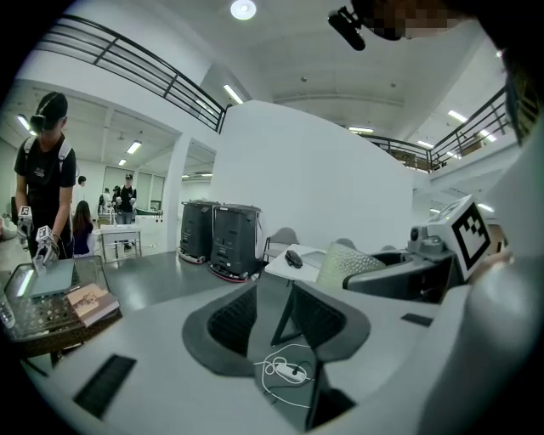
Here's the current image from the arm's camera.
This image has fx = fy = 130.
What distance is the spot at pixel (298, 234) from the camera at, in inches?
The camera is 82.2 inches from the spot at pixel (298, 234).
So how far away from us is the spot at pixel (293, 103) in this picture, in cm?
That's 447.2 centimetres.
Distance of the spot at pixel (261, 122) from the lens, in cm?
237.0 centimetres, roughly.
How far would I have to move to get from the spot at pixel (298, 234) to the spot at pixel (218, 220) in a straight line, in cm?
Approximately 128.2 centimetres.
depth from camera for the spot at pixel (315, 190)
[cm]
Maybe 198.0 centimetres.
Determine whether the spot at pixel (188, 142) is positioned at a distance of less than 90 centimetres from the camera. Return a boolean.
false
